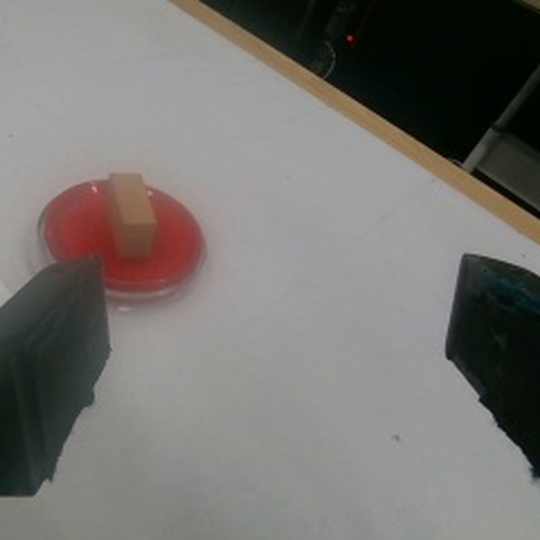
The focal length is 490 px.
[INFO] the wooden block near [129, 201] longest visible dimension: 1.5 inches.
